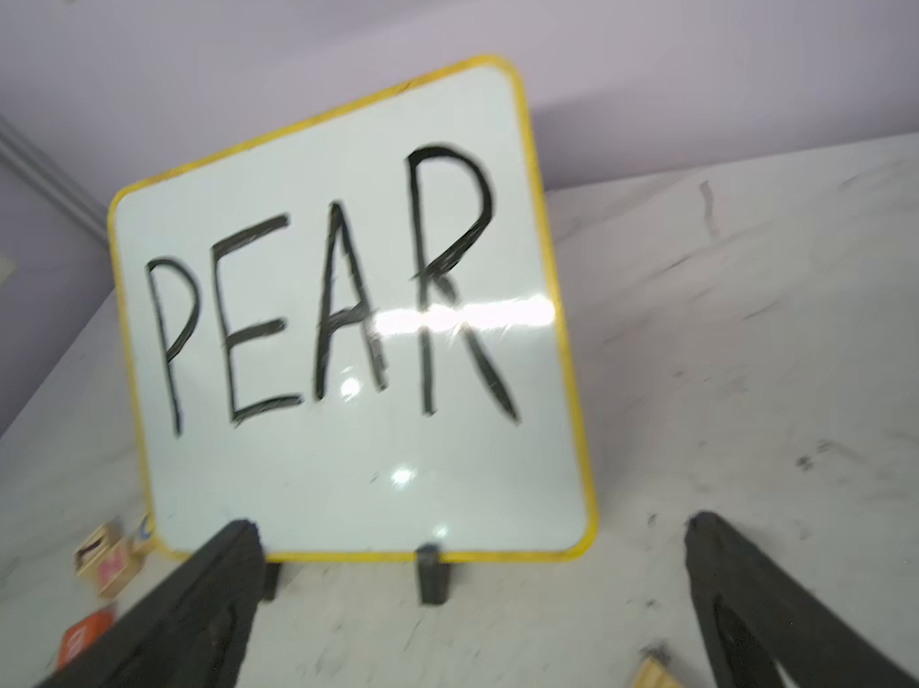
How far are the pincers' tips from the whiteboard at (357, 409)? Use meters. Estimated at 0.218 m.
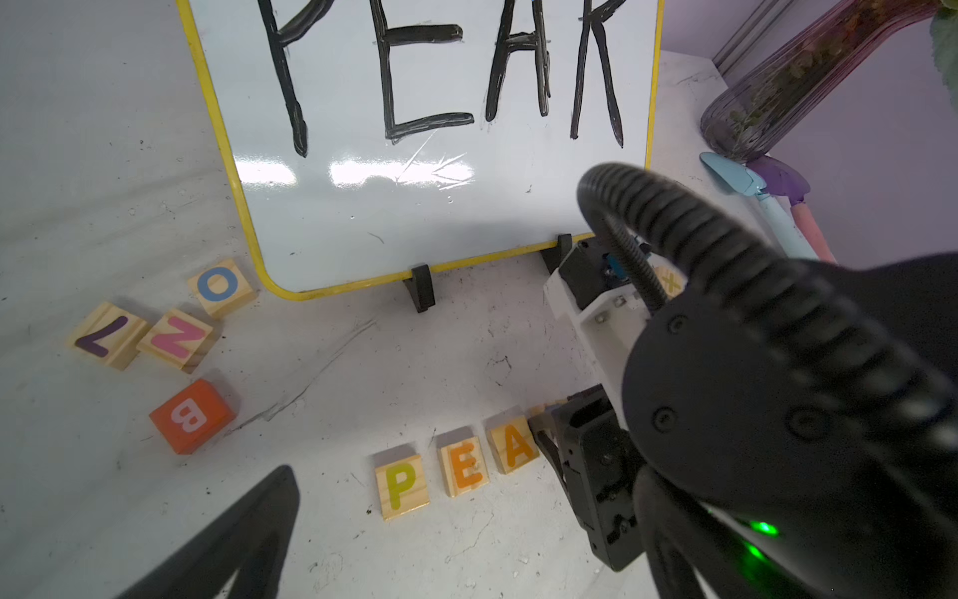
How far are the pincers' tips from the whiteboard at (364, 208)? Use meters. Estimated at 0.195 m.
